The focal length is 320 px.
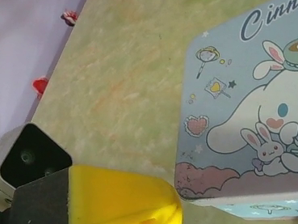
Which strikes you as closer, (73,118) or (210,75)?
(210,75)

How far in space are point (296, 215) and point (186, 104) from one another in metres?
0.104

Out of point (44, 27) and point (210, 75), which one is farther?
point (44, 27)

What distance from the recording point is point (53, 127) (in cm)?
54.2

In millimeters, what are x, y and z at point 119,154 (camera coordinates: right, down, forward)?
(-36, 52, 379)

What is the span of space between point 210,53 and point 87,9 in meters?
0.495

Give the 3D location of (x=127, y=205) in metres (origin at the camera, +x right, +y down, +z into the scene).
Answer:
(-0.007, 0.031, 0.104)

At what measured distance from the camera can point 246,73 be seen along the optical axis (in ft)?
0.650

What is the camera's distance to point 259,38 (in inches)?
7.98

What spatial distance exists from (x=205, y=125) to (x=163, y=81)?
180 mm

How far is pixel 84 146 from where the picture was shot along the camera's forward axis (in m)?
0.442

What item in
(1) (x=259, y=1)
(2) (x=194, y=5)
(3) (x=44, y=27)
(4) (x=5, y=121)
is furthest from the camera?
(3) (x=44, y=27)

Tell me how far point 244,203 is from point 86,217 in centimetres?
10.8

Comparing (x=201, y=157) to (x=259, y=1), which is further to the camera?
(x=259, y=1)

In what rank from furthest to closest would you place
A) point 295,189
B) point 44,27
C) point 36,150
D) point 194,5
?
point 44,27, point 194,5, point 36,150, point 295,189

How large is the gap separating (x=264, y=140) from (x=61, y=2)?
0.676m

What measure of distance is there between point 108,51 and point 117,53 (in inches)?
1.23

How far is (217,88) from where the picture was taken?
210 mm

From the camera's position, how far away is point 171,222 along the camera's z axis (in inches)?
4.32

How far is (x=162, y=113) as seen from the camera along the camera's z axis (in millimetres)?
354

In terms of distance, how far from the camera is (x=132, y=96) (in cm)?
41.1

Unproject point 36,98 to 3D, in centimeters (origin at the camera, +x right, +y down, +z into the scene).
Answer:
(-25.4, -3.1, 70.8)

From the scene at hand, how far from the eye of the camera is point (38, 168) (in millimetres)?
180
